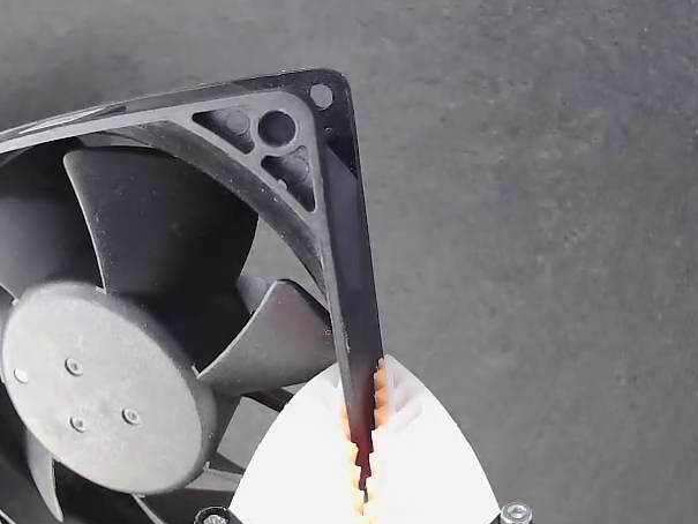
The actual distance between point (155, 36) and point (642, 181) is close to 8 in.
Looking through the camera, point (423, 162) is about 9 in away.
The distance of point (591, 279) from point (423, 162) is about 3 in.
The camera depth at point (451, 137) is 9 in.
The distance between the lens and point (642, 181) is 8 in.
In camera coordinates, point (400, 51) has a depth of 8 in.
